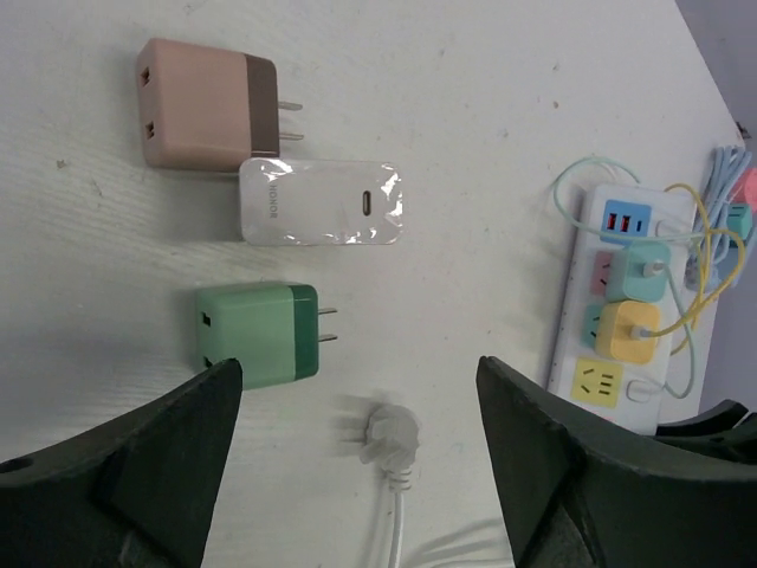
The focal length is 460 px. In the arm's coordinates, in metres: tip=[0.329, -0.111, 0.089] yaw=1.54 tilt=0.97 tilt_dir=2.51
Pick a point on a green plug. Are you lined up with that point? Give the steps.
Green plug: pixel (261, 324)
Going straight down, the gripper lands at: (284, 338)
Offset right in the picture ≈ -0.009 m
Offset up in the picture ≈ 0.007 m
Picture right, in the arm's axes = (cos(yaw), sin(yaw)) = (cos(1.54), sin(1.54)) = (0.031, 1.000)
Picture up, in the arm's axes = (-sin(yaw), cos(yaw)) = (-1.000, 0.031)
Move = offset right × picture right + offset up × picture up = -0.009 × (0.031, 1.000) + 0.007 × (-1.000, 0.031) = (-0.007, -0.009) m
Goal = tip + move = (0.329, -0.111) + (-0.007, -0.009) = (0.322, -0.120) m
Distance to move = √((-0.007)² + (-0.009)²) = 0.011 m
Lined up (within 0.02 m)? 0.011 < 0.02, so yes
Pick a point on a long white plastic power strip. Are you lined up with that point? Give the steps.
Long white plastic power strip: pixel (613, 389)
Going straight down, the gripper lands at: (284, 338)
Offset right in the picture ≈ 0.259 m
Offset up in the picture ≈ -0.070 m
Picture right, in the arm's axes = (cos(yaw), sin(yaw)) = (cos(1.54), sin(1.54)) = (0.031, 1.000)
Picture up, in the arm's axes = (-sin(yaw), cos(yaw)) = (-1.000, 0.031)
Move = offset right × picture right + offset up × picture up = 0.259 × (0.031, 1.000) + (-0.070) × (-1.000, 0.031) = (0.078, 0.257) m
Goal = tip + move = (0.329, -0.111) + (0.078, 0.257) = (0.407, 0.146) m
Distance to move = √(0.078² + 0.257²) = 0.269 m
Lined up (within 0.02 m)? 0.269 ≥ 0.02, so no
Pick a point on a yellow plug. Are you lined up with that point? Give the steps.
Yellow plug: pixel (616, 342)
Going straight down, the gripper lands at: (284, 338)
Offset right in the picture ≈ 0.239 m
Offset up in the picture ≈ -0.030 m
Picture right, in the arm's axes = (cos(yaw), sin(yaw)) = (cos(1.54), sin(1.54)) = (0.031, 1.000)
Picture up, in the arm's axes = (-sin(yaw), cos(yaw)) = (-1.000, 0.031)
Move = offset right × picture right + offset up × picture up = 0.239 × (0.031, 1.000) + (-0.030) × (-1.000, 0.031) = (0.037, 0.238) m
Goal = tip + move = (0.329, -0.111) + (0.037, 0.238) = (0.366, 0.127) m
Distance to move = √(0.037² + 0.238²) = 0.241 m
Lined up (within 0.02 m)? 0.241 ≥ 0.02, so no
